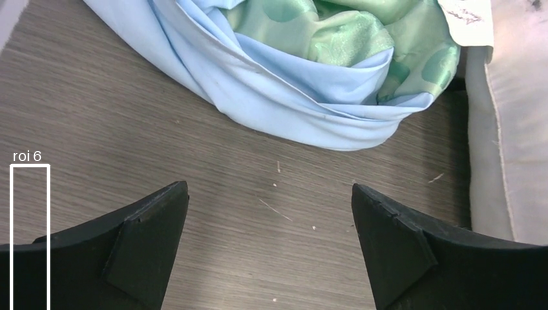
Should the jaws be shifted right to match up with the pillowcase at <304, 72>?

Yes

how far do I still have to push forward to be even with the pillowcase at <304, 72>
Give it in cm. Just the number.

11.7

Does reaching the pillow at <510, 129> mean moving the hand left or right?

right

